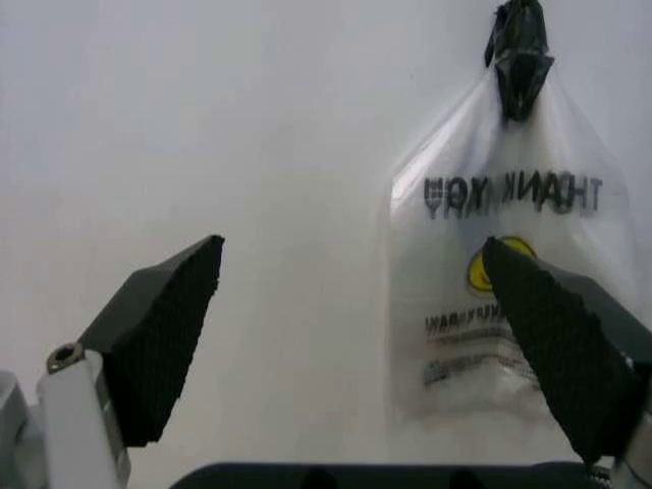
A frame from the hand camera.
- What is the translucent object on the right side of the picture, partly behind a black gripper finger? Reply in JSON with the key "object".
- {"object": "plastic bag"}
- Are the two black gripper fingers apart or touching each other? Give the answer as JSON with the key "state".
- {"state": "apart"}
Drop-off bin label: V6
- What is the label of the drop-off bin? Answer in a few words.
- V6
- How far away from the viewer does the bag near [447, 307] sit?
- It's roughly 18.2 in from the lens.
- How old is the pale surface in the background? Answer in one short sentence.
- The photo can't show how old the surface is.
- Find the depth of pixel [455, 340].
- The depth is 19.0 in.
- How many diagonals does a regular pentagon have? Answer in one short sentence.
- A regular pentagon has five diagonals.
